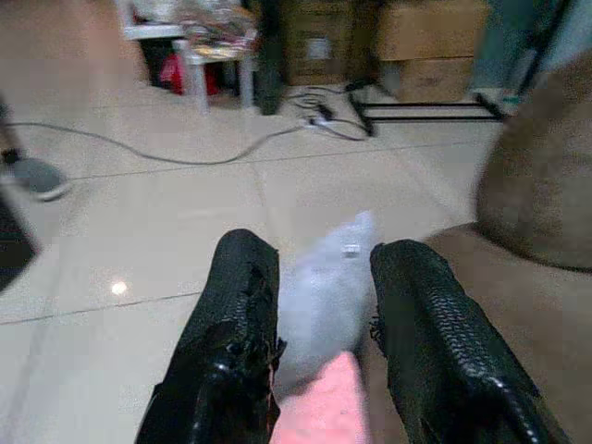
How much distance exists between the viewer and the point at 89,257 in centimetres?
101.6

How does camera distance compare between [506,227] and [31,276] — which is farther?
[31,276]

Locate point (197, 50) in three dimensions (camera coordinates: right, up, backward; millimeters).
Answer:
(-392, 657, -1463)

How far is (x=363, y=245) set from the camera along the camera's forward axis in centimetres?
53.3

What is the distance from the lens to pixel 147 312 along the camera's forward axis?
0.894 m

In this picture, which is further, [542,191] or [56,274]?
[56,274]

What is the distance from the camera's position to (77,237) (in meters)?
1.071

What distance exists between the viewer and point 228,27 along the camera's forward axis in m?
1.426

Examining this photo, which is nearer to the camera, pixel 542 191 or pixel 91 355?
pixel 542 191

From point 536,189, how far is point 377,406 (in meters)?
0.324

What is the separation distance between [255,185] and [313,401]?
36.43 inches

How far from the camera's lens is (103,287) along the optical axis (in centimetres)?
94.5

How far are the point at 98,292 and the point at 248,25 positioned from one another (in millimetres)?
1111

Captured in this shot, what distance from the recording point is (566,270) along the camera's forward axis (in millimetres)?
507

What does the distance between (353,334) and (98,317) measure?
688 millimetres

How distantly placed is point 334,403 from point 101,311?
0.710 metres

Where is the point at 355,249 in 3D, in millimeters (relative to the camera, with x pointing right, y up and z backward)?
(79, -41, -520)

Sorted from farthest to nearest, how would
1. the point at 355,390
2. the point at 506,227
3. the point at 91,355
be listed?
the point at 91,355, the point at 506,227, the point at 355,390

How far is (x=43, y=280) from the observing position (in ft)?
3.141

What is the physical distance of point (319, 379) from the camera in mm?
427

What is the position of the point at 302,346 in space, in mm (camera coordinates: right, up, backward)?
(5, -140, -415)

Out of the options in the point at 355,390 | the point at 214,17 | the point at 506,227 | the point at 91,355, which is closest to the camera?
the point at 355,390

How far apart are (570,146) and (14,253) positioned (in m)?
1.168
